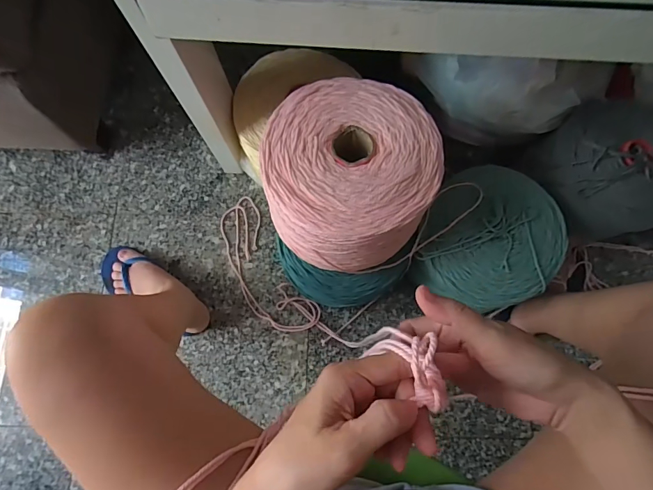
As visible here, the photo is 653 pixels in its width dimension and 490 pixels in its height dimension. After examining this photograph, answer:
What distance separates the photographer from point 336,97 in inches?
19.44

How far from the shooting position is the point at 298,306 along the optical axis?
29.43 inches

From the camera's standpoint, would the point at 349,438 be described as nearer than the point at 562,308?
Yes

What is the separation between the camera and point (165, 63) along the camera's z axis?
49.0cm

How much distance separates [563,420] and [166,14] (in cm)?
50.8

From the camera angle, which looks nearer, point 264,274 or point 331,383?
point 331,383

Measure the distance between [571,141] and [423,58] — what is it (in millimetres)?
289

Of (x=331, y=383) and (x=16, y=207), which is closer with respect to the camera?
(x=331, y=383)

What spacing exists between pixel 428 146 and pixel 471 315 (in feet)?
0.92

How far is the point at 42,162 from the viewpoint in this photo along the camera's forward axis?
0.81 meters

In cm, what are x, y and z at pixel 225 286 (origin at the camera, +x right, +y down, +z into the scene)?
(-19.5, 8.0, 75.5)

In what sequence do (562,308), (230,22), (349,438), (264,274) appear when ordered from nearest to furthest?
(349,438) < (230,22) < (562,308) < (264,274)

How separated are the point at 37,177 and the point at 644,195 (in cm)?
109.3

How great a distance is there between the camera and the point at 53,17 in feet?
1.92

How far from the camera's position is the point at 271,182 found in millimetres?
462

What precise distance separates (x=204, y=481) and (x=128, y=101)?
796mm

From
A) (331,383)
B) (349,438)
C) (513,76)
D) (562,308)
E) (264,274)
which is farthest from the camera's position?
(264,274)

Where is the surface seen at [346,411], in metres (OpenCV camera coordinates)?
(0.012, 0.098, 0.231)

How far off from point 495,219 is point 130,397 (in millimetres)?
511

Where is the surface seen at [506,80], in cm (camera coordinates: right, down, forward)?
(28.2, -25.8, 61.7)

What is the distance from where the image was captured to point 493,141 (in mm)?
769

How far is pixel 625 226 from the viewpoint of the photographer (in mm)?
631

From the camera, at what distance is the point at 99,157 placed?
0.81 m
